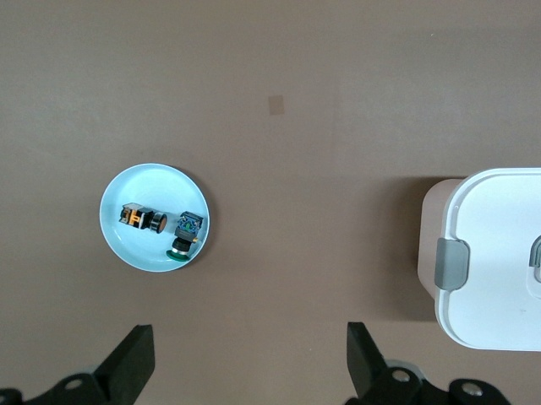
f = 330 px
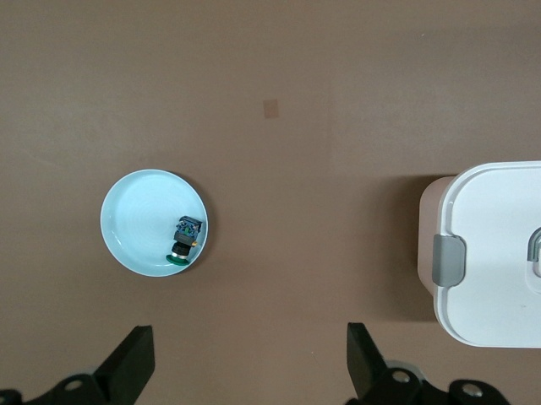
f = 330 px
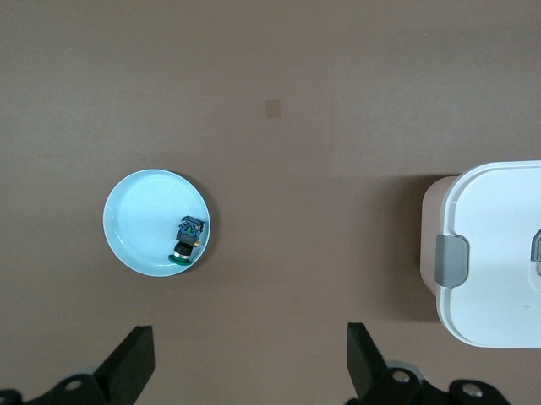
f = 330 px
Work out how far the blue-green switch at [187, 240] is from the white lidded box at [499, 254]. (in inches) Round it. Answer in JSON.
{"result_in": 17}
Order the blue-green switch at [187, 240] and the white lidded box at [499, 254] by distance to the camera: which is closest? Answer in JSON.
{"result": "white lidded box"}
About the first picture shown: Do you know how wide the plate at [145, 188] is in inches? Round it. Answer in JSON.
{"result_in": 7}
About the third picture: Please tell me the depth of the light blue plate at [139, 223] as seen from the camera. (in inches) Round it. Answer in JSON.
{"result_in": 22}
